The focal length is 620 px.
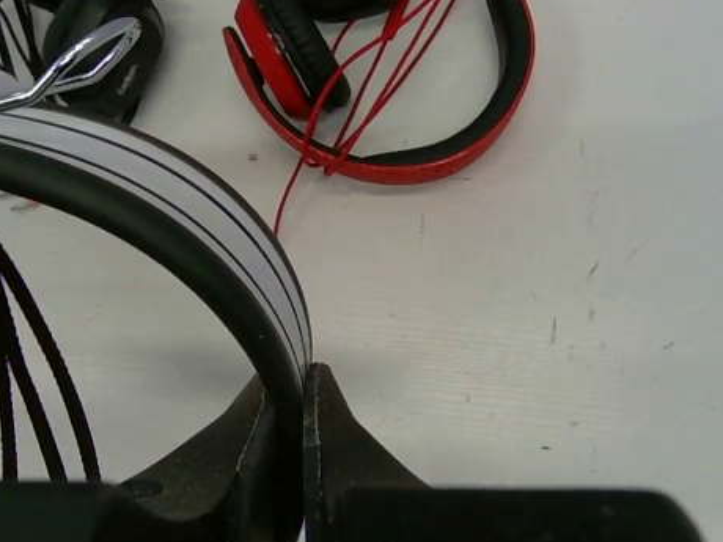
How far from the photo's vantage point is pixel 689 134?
39.0 centimetres

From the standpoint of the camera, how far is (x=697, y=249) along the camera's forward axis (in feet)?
1.221

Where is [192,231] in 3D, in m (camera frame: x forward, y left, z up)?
(0.103, 0.029, 0.007)

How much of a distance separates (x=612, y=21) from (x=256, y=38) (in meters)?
0.231

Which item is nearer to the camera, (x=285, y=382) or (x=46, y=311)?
(x=285, y=382)

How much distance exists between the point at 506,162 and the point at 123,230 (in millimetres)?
339

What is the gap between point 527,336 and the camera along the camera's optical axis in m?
0.373

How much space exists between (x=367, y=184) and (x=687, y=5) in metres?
0.231

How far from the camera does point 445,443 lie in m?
0.364

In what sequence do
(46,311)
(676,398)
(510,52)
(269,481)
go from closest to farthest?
(269,481) → (676,398) → (510,52) → (46,311)

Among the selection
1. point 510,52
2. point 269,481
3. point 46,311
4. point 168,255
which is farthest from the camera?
point 46,311

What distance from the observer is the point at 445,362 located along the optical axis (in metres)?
0.376

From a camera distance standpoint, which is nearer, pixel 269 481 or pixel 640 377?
pixel 269 481

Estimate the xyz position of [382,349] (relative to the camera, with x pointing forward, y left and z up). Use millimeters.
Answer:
(384, -13, -49)

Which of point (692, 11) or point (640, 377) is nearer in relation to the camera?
point (640, 377)

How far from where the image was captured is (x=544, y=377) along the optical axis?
36.6cm

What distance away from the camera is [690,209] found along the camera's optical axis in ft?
1.242

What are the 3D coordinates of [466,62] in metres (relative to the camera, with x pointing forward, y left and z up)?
(0.421, -0.069, 0.138)

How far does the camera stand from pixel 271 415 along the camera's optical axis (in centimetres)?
10.5

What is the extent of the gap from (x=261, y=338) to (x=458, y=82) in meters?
0.349

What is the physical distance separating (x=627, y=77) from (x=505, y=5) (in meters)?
0.091

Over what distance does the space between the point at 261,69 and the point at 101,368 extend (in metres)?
0.224

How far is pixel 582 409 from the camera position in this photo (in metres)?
0.359
